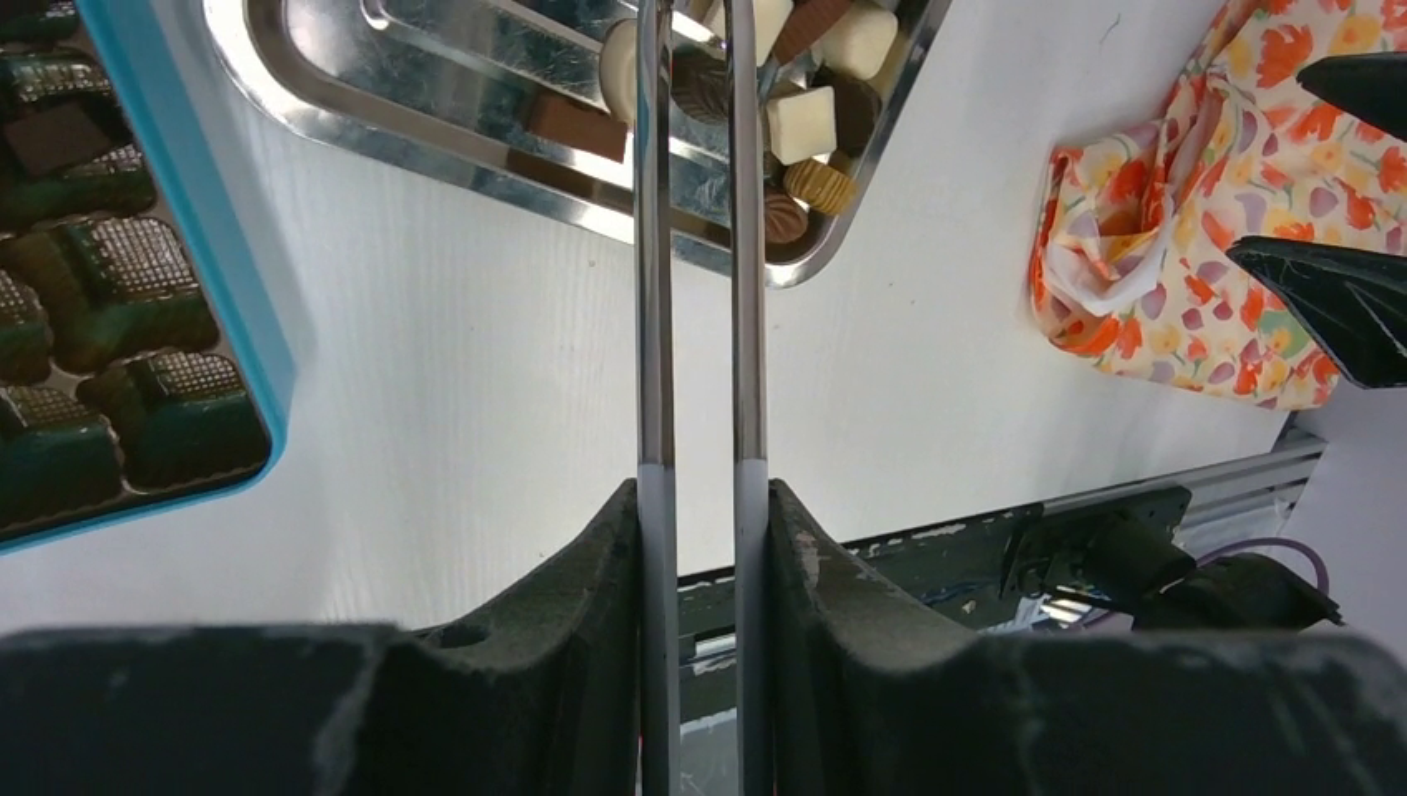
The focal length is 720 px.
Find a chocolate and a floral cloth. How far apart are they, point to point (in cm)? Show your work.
Chocolate: pixel (813, 181), depth ≈ 31.0 cm
Floral cloth: pixel (1253, 165), depth ≈ 44.8 cm
Gap across the image ≈ 30.2 cm
Depth gap = 44.8 - 31.0 = 13.8 cm
Straight-line distance = √(gap across the image² + depth gap²) = √(30.2² + 13.8²) = 33.2 cm
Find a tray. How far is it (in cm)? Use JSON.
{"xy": [397, 78], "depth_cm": 25.1}
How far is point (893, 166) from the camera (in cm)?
35.2
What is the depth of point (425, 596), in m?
0.350
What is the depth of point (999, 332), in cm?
43.4
